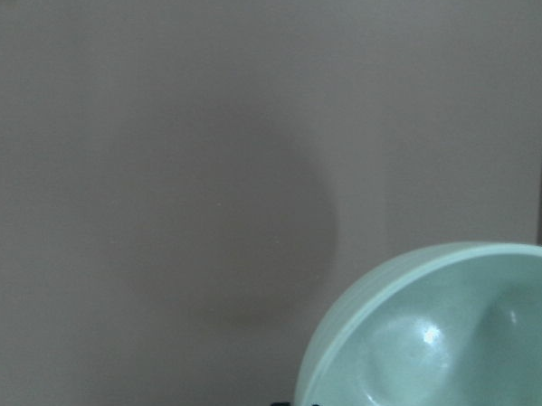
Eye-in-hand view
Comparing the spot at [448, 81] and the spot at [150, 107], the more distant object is the spot at [448, 81].
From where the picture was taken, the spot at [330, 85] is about 262 mm away.
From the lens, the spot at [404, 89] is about 273 mm away.
